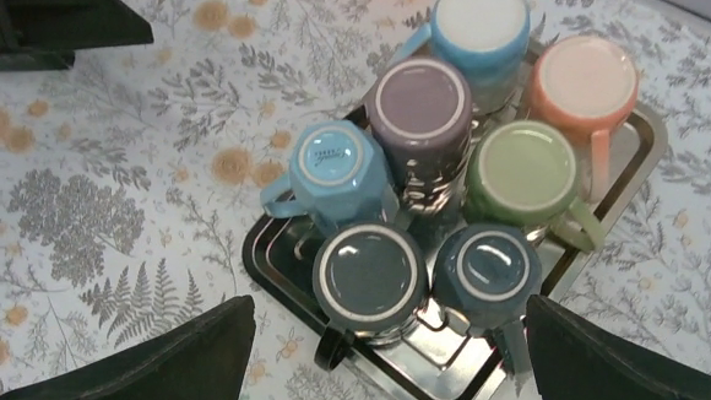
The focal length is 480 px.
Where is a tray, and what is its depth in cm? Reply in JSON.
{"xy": [443, 376], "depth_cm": 41.1}
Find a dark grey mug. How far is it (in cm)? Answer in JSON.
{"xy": [369, 268], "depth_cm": 34.9}
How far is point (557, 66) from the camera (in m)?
0.372
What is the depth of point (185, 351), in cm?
10.1
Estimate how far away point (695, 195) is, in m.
0.431
